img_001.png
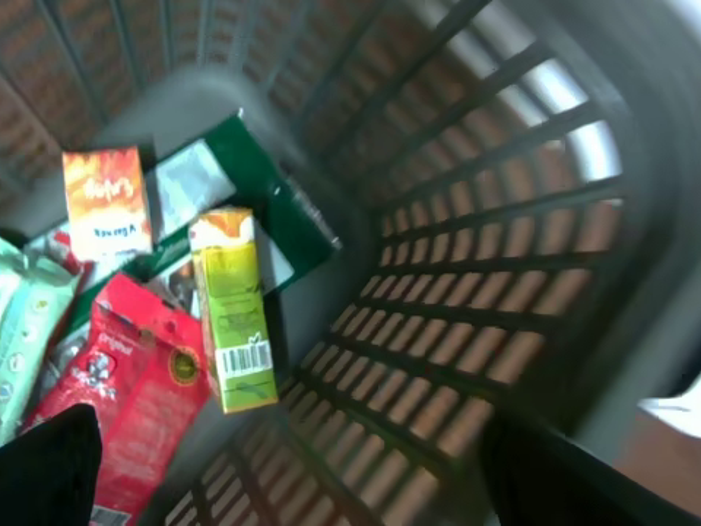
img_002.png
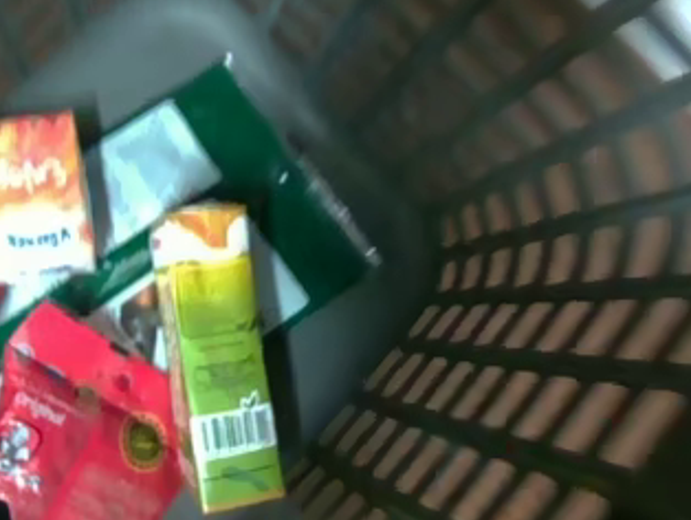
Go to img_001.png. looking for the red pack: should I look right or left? left
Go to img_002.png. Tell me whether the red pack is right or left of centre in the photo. left
